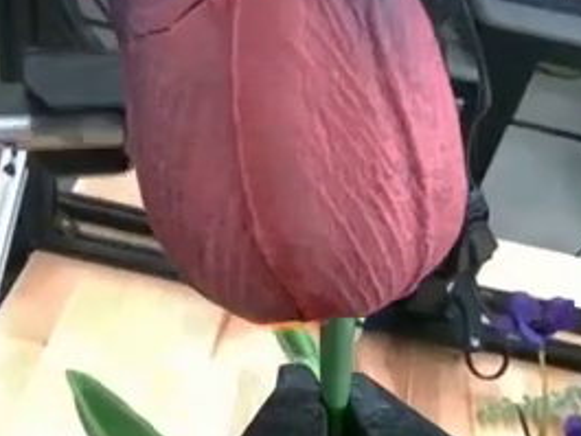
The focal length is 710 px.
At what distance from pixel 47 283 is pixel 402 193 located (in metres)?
0.594

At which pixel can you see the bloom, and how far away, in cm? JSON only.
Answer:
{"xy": [292, 99], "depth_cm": 7.8}

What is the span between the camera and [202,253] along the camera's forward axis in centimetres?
8.3

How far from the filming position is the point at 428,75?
8.2cm

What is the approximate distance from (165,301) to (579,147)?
2600mm

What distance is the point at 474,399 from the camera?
61.1 centimetres

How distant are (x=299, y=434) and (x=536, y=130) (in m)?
3.053

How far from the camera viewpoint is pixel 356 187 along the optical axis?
0.080 meters

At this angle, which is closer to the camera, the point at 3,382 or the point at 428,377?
the point at 3,382

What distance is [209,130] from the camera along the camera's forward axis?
8.0 cm

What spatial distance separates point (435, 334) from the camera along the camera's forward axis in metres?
0.648

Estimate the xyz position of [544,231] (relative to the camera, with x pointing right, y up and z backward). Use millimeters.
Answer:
(834, -46, -2354)

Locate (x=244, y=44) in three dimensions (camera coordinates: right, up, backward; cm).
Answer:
(-0.5, 1.9, -7.9)

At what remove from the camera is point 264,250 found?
0.262ft

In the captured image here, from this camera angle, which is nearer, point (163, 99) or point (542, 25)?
point (163, 99)

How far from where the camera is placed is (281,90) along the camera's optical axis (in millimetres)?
78

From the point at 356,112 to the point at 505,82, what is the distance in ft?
3.315

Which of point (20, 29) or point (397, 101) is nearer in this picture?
point (397, 101)
